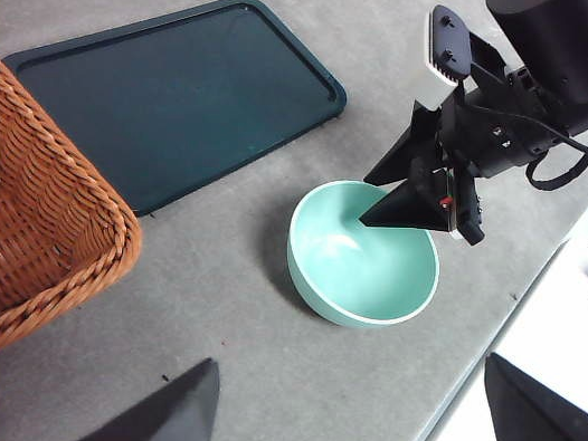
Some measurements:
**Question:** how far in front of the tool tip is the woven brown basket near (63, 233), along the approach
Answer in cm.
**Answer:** 20.3

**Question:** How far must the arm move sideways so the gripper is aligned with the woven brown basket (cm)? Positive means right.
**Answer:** -18.6

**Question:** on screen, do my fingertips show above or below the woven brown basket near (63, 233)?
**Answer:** below

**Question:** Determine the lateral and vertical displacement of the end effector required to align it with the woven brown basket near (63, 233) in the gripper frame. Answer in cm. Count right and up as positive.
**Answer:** -18.6, -3.4

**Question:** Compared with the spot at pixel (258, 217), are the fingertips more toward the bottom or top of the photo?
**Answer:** bottom

